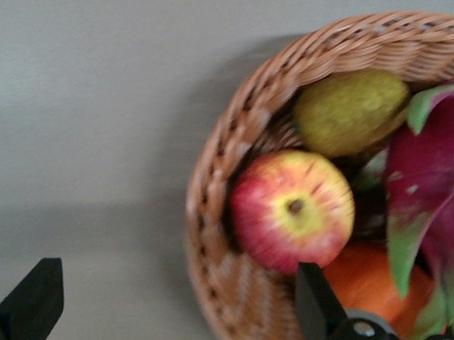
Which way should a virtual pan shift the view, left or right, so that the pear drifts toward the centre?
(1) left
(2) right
2

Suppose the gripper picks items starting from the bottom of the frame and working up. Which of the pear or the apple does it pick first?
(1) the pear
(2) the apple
2

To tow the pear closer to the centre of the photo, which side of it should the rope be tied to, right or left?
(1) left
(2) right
1

